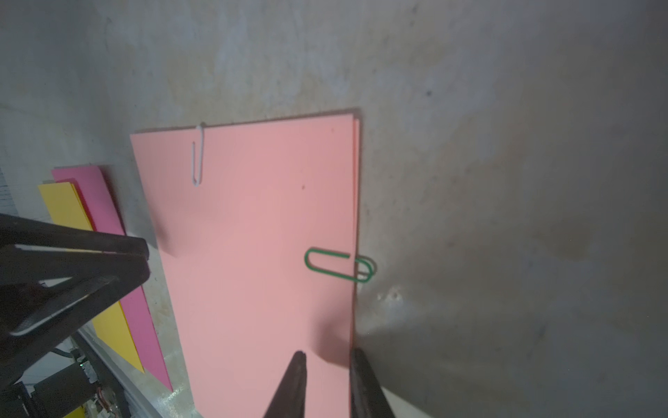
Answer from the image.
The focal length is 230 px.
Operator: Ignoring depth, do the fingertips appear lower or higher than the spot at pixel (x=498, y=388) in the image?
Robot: Higher
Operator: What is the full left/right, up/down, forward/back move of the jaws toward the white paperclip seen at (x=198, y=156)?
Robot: Left by 6.1cm / up by 6.5cm / forward by 4.4cm
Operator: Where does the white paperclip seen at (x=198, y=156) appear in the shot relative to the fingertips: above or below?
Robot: Above
